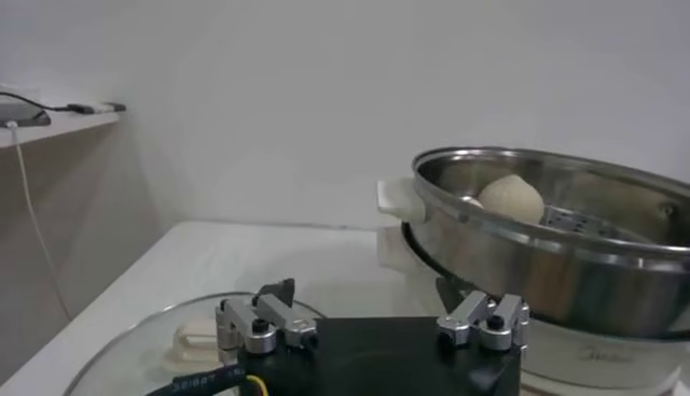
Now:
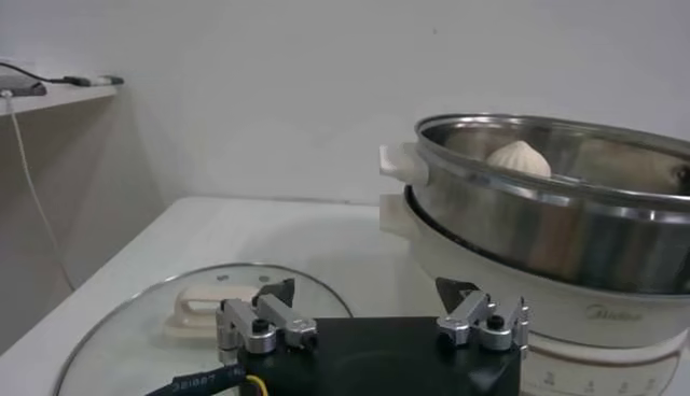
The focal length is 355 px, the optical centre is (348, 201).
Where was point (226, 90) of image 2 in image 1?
[227, 118]
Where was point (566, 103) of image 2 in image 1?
[558, 133]
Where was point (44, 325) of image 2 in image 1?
[40, 358]
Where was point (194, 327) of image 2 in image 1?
[193, 361]
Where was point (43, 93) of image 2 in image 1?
[48, 122]
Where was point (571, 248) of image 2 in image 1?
[563, 291]
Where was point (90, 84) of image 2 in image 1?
[93, 111]
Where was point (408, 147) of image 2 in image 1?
[405, 184]
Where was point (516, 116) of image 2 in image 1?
[510, 149]
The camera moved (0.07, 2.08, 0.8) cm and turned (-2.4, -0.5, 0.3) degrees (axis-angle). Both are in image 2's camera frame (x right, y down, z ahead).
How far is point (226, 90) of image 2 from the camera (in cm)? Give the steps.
In image 1: (227, 118)
Lens distortion: small
With the camera's turn undone = (227, 118) rotated by (2.4, 0.5, -0.3) degrees = (229, 103)
Disparity in y = 103 - 90 = 13 px
Pixels from centre = 103 - 201 = -98 px
Depth = (focal length * move down - pixels from centre * move ahead) / disparity = (355 * 2.08 - (-98) * 0.8) / 13 = (738.4 - (-78.4)) / 13 = 816.8 / 13 = 62.8 cm
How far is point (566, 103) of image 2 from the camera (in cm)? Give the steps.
In image 1: (558, 133)
Lens distortion: small
With the camera's turn undone = (558, 133) rotated by (2.4, 0.5, -0.3) degrees = (564, 116)
Disparity in y = 116 - 103 = 13 px
Pixels from centre = 116 - 201 = -85 px
Depth = (focal length * move down - pixels from centre * move ahead) / disparity = (355 * 2.08 - (-85) * 0.8) / 13 = (738.4 - (-68)) / 13 = 806.4 / 13 = 62.0 cm
